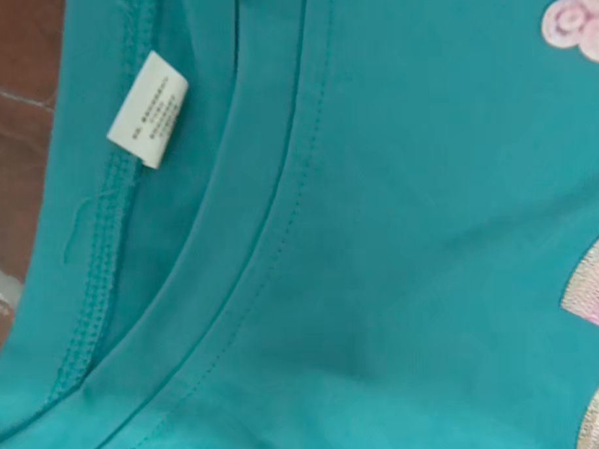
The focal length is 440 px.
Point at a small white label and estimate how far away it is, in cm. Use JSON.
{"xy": [144, 122], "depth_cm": 10.1}
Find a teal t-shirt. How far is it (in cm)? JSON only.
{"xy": [535, 86], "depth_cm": 10.7}
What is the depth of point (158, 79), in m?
0.100
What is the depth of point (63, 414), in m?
0.113
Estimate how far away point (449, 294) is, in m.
0.117
